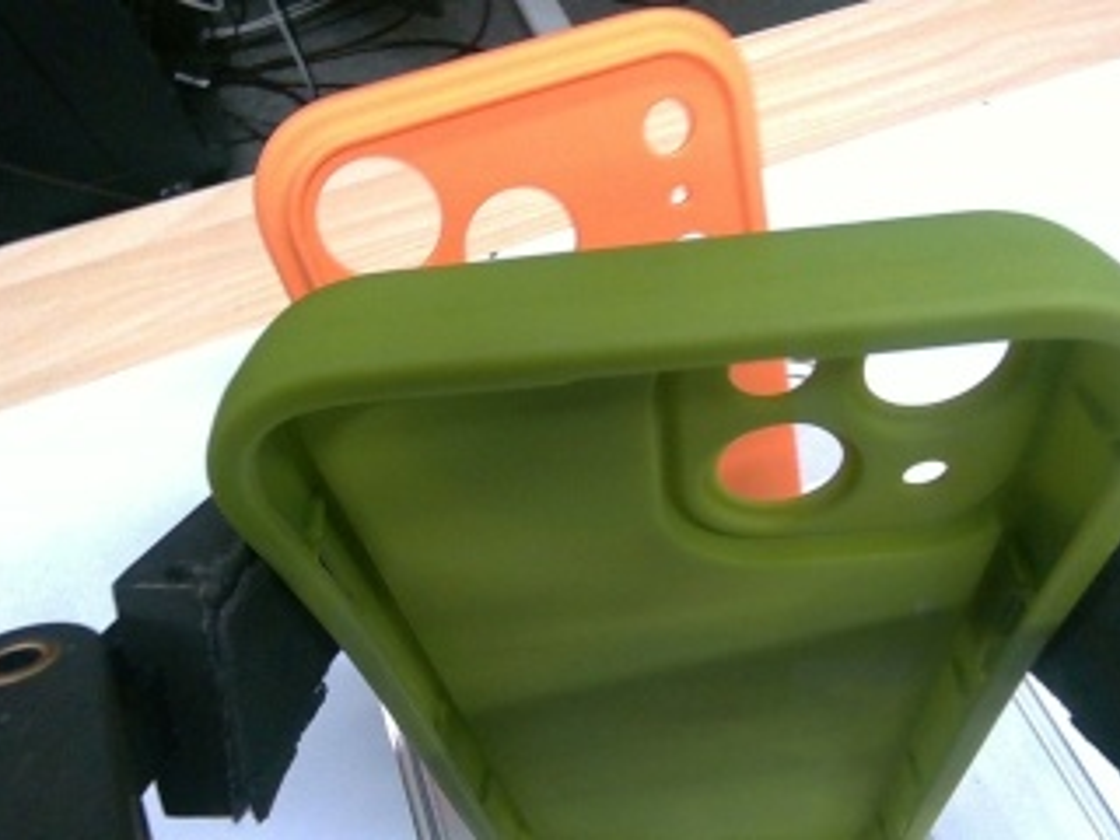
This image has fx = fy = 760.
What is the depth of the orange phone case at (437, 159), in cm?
10.5
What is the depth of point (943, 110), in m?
0.33
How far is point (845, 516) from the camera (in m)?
0.08
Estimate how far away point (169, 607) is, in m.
0.06
